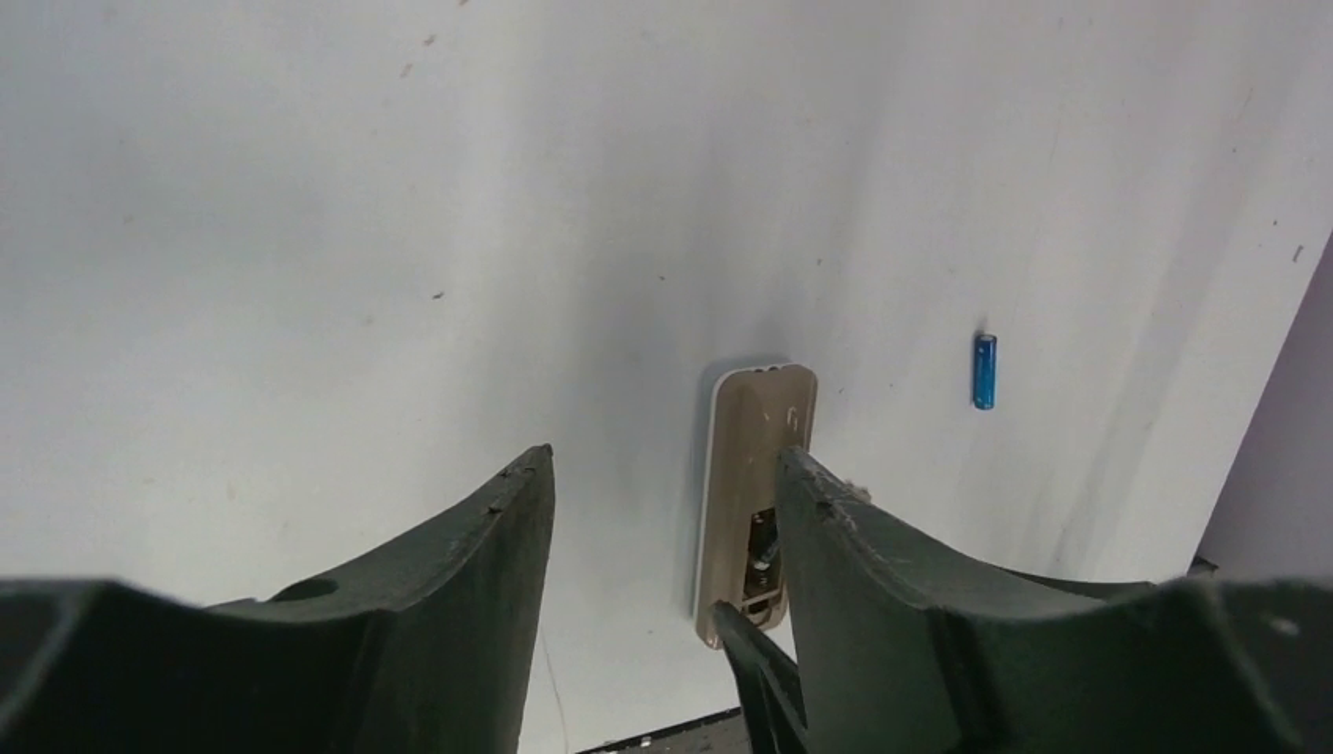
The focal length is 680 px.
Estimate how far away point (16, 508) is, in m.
0.17
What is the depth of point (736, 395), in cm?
27.2
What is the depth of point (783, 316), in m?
0.29
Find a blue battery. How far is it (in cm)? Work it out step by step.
Position in the image: (983, 344)
Edge pixels: (985, 333), (985, 409)
Apparent span = 409 - 333 = 76 px
True span ~ 4.4 cm
Depth = focal length * true span / apparent span = 680 * 4.4 / 76 = 39.4 cm
